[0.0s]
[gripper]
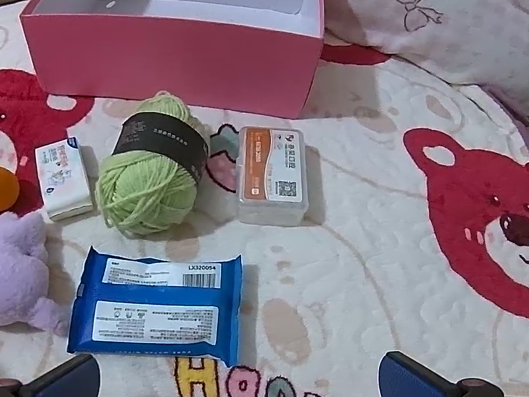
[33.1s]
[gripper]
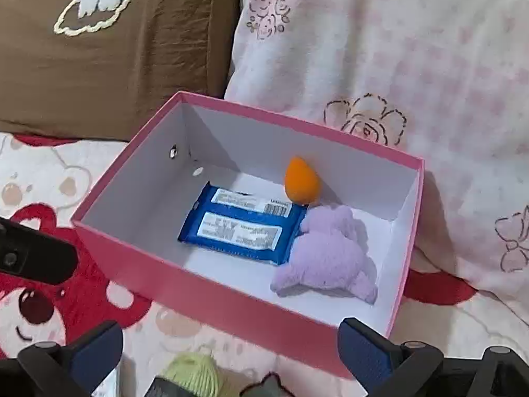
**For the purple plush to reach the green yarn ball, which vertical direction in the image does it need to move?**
Down.

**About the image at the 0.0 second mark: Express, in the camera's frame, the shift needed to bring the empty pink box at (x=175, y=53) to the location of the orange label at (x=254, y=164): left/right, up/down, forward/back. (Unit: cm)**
7.0 centimetres to the right; 10.6 centimetres down; 0.2 centimetres forward.

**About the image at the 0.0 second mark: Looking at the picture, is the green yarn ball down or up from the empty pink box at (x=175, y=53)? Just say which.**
Down.

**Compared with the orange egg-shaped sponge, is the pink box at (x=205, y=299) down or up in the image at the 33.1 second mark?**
Down.

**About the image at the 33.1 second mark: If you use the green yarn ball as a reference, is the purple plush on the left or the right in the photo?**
Right.

